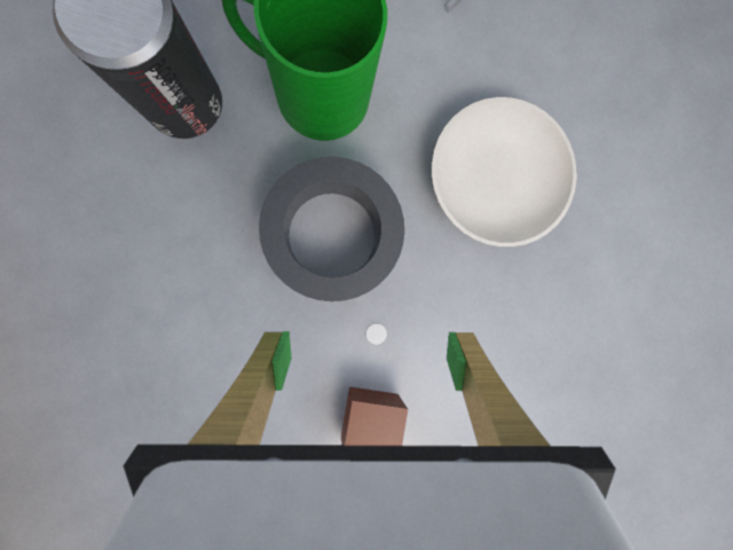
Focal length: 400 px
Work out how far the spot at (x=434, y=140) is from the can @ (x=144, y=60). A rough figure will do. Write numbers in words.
twenty-four centimetres
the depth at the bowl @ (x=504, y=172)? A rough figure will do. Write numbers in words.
thirty-seven centimetres
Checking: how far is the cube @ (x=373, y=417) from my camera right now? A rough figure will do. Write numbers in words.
thirty-two centimetres
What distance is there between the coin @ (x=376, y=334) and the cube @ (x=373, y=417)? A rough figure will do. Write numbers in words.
seven centimetres
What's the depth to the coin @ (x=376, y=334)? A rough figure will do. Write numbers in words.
thirty-six centimetres
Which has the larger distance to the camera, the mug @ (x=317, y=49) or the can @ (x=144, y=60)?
the mug
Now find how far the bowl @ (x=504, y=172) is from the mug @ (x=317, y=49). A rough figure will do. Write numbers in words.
twenty centimetres
